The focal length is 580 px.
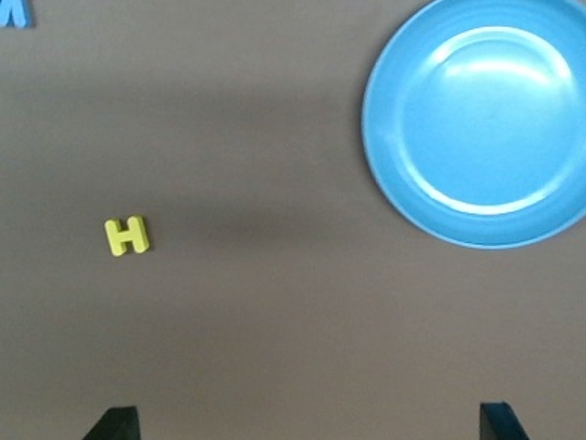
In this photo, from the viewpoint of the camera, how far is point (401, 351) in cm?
49.1

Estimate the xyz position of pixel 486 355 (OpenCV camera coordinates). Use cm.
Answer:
(16.5, 11.5, 48.0)

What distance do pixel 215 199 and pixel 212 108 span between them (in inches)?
2.92

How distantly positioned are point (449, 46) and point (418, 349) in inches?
9.85

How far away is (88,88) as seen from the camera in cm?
47.8

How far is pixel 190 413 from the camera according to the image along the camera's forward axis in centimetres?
53.6

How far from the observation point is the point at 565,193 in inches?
16.76

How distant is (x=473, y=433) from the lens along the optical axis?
497 millimetres

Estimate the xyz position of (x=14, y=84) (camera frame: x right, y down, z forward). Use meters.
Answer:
(-0.225, -0.111, 0.487)

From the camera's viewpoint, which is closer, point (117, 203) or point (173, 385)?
point (117, 203)

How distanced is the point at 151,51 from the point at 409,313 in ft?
0.978

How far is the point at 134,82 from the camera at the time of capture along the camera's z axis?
47.0 centimetres

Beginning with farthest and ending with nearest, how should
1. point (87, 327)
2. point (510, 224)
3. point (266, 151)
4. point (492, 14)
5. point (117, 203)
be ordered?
point (87, 327) > point (117, 203) > point (266, 151) > point (510, 224) > point (492, 14)

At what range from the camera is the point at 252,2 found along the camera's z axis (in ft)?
1.444

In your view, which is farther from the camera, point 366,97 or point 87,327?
point 87,327

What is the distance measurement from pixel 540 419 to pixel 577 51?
31.0cm

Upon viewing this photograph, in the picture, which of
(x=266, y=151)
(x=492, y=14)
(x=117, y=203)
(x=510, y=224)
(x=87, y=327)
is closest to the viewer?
(x=492, y=14)

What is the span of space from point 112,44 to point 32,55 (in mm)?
68

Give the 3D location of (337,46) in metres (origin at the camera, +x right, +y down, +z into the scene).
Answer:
(0.035, -0.133, 0.438)

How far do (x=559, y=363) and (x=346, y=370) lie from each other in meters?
0.182

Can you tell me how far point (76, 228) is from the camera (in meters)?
0.511

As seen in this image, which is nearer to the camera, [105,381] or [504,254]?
[504,254]

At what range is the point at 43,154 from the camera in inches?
19.62
